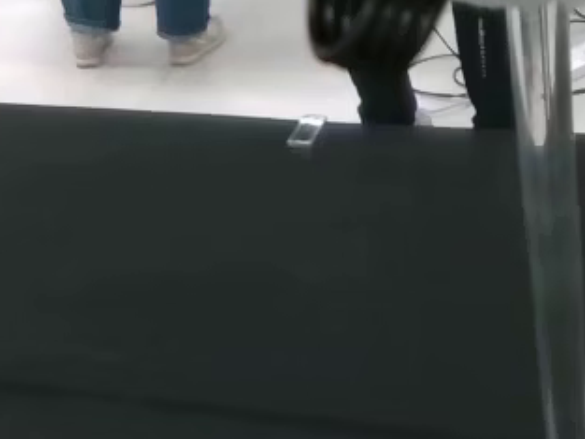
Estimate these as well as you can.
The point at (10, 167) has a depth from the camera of 85 cm.
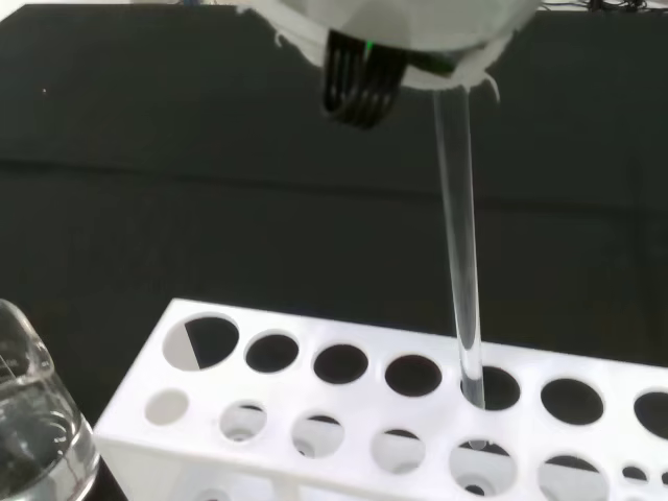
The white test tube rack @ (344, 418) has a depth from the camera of 23 cm.
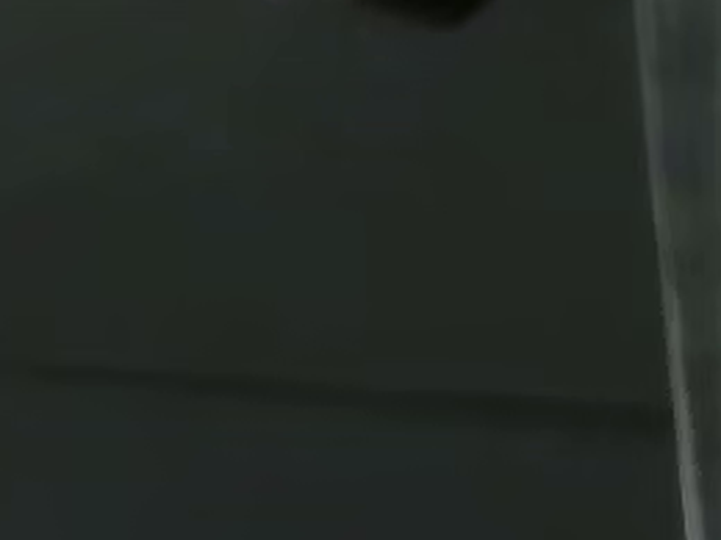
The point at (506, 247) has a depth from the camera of 61 cm.
